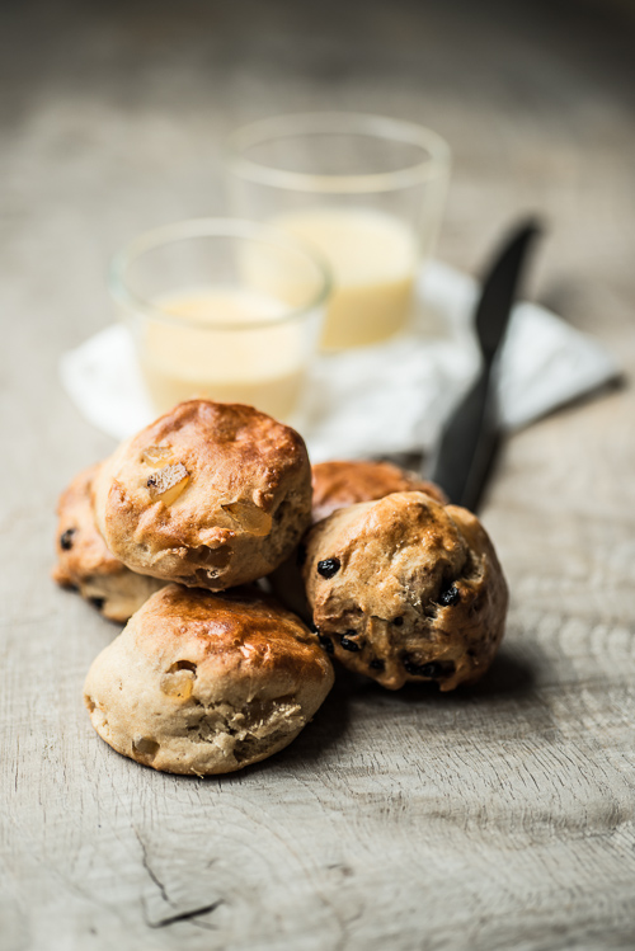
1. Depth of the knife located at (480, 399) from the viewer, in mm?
522 millimetres
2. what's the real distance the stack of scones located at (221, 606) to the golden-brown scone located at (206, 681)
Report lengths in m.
0.024 metres
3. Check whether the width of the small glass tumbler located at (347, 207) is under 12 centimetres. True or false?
true
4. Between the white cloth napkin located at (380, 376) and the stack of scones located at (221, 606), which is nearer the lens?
the stack of scones
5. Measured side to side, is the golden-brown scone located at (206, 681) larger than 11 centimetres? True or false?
false
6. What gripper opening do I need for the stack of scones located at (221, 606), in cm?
11.4 centimetres
